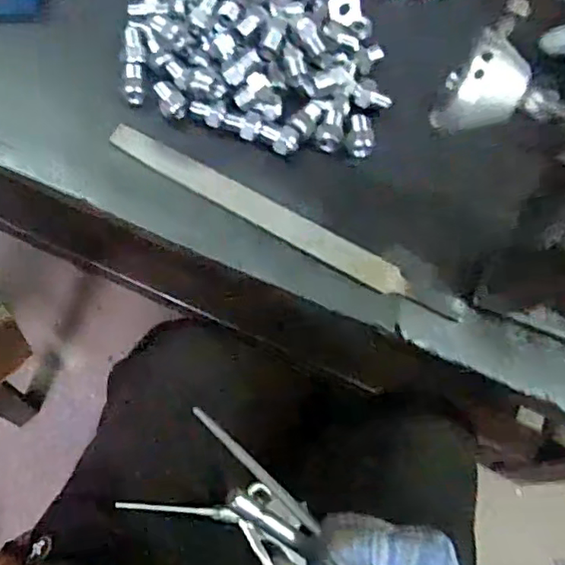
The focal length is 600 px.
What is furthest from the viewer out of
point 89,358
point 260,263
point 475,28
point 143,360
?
point 89,358

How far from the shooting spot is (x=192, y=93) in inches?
19.36

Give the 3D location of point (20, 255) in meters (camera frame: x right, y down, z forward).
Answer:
(-0.486, -0.050, 1.030)

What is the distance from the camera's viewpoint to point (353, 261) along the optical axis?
48.8 cm

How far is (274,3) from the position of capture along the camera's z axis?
0.517m

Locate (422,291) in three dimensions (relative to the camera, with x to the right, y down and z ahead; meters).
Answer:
(0.097, 0.008, 0.496)

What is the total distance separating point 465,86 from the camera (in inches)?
13.56

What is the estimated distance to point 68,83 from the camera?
505 millimetres

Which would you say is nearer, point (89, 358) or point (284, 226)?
point (284, 226)

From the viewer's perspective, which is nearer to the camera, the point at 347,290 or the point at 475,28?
the point at 347,290

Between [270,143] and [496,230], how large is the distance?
180mm

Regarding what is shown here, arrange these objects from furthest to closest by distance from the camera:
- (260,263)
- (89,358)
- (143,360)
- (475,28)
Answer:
(89,358) > (475,28) > (143,360) > (260,263)

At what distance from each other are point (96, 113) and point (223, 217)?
5.72 inches

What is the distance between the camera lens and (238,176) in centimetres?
51.0

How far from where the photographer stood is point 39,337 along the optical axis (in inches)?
41.50

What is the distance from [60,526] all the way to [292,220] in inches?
13.21

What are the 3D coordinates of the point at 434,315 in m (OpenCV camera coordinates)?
(0.105, 0.026, 0.494)

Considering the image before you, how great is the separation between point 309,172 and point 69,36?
25.2 centimetres

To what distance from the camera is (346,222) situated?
507 millimetres

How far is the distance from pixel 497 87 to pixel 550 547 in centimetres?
96.5

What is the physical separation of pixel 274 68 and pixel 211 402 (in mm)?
337

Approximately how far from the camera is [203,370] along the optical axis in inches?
25.55
